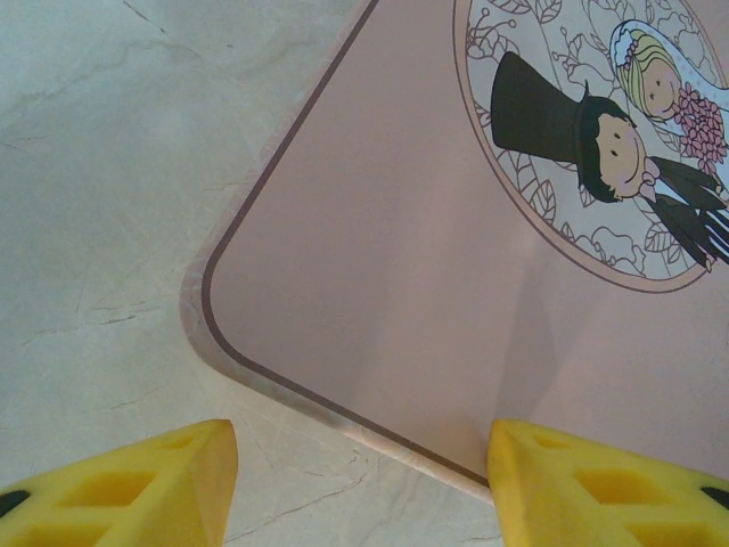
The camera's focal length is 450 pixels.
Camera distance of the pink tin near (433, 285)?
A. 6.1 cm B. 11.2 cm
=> B
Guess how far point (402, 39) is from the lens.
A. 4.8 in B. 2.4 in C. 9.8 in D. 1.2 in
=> A
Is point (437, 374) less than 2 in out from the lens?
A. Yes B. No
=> B
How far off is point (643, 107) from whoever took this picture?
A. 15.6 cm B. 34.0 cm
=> A
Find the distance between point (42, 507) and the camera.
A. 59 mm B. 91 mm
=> A
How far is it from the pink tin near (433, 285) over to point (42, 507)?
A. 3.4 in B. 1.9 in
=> A
